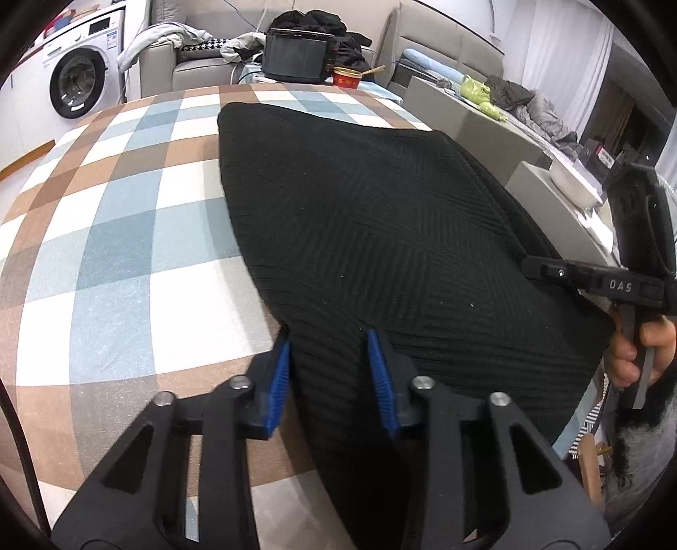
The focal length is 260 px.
Prompt: What's the distance from my viewpoint to the point at <266, 407>? Don't use digits.
Response: seven centimetres

Prompt: Depth reading at the point at <535, 353>? Don't use digits.
Response: thirteen centimetres

Prompt: Now find how far the point at <266, 407> is from the point at <442, 349>. Don't use digits.
Response: ten centimetres

Prompt: More than 3.9 centimetres between the camera and the point at <391, 444>?
Response: yes

Prompt: Between the point at <442, 349> and the point at <431, 66>, which is nearer the lens?
Response: the point at <442, 349>

